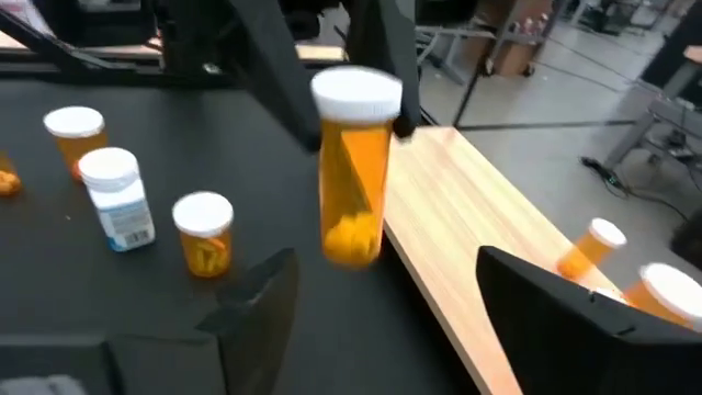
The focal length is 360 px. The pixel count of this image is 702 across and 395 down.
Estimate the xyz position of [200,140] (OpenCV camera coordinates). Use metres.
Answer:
(-0.199, -0.076, 0.464)

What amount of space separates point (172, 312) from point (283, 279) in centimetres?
25.4

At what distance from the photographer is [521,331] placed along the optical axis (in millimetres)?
82

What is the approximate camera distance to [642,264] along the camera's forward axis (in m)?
1.752

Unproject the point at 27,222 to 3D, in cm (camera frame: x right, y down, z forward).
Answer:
(-30.1, 2.1, 32.6)

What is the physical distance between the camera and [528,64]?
344.7cm

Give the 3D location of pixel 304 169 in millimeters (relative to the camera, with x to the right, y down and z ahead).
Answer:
(-62, -39, 462)

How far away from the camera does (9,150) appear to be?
0.385 meters

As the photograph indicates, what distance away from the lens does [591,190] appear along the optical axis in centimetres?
219.0

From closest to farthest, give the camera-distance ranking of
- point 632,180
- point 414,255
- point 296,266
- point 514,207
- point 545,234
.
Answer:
1. point 296,266
2. point 414,255
3. point 545,234
4. point 514,207
5. point 632,180

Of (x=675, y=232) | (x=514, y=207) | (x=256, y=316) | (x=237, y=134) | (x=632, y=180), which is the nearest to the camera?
(x=256, y=316)

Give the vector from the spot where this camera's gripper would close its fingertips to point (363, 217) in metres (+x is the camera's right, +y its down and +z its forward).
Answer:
(-0.007, -0.012, 0.007)

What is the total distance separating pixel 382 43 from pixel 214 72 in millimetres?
519

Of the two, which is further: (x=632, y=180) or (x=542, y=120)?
(x=542, y=120)

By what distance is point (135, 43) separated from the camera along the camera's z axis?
0.485ft

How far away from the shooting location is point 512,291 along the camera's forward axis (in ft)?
0.280

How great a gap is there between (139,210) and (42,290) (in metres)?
0.095

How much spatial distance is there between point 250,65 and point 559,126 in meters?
3.205

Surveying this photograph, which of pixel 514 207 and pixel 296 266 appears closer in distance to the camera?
pixel 296 266

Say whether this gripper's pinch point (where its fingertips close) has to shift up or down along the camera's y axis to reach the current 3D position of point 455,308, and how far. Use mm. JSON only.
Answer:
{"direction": "down", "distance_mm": 73}

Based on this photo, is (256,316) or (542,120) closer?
(256,316)

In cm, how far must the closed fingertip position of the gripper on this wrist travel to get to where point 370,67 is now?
7.3

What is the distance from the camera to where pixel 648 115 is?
2119 millimetres

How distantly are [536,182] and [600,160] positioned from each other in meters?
0.754

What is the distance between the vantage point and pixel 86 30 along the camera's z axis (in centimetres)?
13.6

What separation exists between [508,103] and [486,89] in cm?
25.4

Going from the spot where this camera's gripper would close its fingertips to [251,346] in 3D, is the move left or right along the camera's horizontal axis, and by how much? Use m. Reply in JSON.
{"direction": "left", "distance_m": 0.030}
